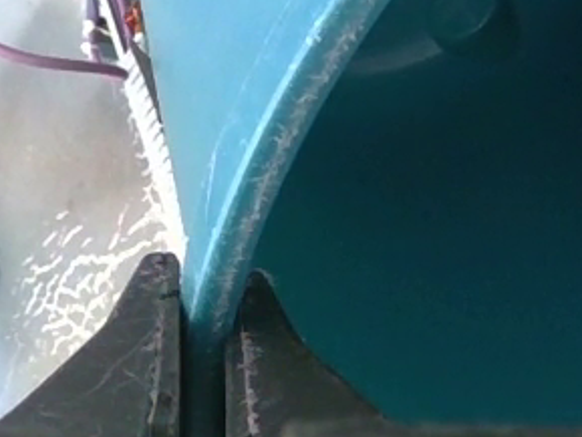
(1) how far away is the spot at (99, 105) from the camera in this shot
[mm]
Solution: 688mm
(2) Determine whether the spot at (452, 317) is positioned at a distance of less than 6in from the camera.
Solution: nope
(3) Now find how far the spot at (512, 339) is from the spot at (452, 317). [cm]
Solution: 1.7cm
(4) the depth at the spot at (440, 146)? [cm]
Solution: 24.8cm
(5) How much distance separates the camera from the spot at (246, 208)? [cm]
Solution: 9.9cm
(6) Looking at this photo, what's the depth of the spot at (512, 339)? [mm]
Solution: 228mm
